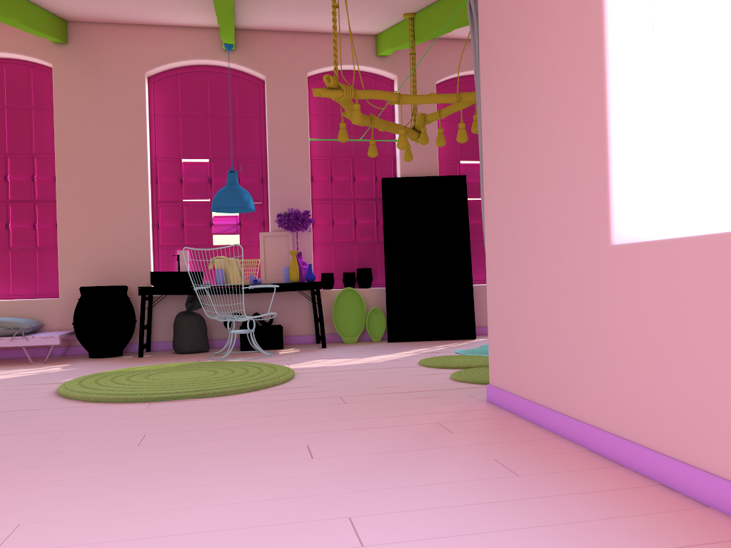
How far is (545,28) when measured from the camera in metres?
3.22

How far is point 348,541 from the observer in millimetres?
1953

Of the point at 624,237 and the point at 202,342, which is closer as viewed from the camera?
the point at 624,237

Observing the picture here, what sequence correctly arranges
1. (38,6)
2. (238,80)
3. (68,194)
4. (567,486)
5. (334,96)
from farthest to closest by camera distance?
(238,80), (68,194), (38,6), (334,96), (567,486)

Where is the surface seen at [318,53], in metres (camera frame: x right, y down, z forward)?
(-0.63, -3.03, 8.42)

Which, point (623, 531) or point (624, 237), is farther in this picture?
point (624, 237)

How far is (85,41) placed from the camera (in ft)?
25.8

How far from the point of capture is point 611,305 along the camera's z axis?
107 inches

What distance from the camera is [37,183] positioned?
794 centimetres

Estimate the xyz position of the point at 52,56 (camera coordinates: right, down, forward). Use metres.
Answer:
(-3.85, -2.76, 7.78)

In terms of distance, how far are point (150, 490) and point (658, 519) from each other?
6.08 feet

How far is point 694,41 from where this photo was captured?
2875 millimetres

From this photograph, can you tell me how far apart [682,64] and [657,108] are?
9.4 inches

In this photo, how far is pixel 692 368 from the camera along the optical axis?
2234 millimetres

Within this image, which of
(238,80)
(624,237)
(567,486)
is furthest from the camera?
(238,80)

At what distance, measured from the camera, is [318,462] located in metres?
2.84

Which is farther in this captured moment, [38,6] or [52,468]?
[38,6]

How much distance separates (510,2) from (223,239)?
9.43 metres

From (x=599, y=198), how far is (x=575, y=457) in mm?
1141

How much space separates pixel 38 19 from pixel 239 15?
209 centimetres

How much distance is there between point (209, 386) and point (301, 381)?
785 millimetres

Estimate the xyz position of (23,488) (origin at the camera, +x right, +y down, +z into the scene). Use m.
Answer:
(-1.39, 0.84, 2.58)

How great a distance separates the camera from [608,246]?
2.72 m
